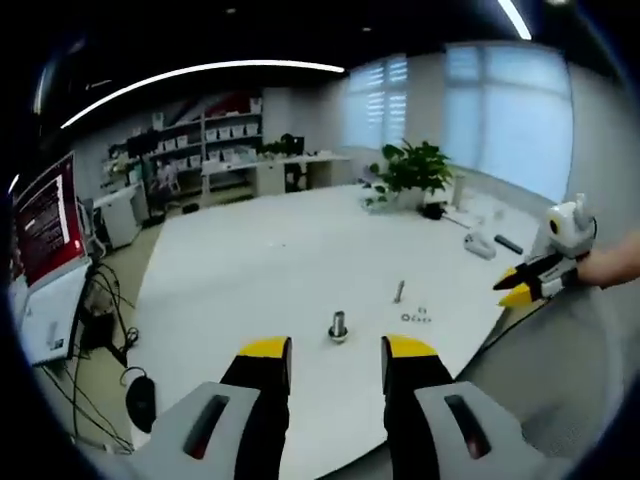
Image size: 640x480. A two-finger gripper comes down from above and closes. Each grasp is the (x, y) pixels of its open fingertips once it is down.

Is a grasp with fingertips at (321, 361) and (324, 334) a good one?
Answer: No

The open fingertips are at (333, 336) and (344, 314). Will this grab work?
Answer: Yes

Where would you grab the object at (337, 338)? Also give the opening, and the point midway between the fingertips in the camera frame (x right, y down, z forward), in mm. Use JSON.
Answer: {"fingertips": [[327, 319], [350, 330]], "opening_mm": 48, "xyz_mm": [8, 142, 354]}

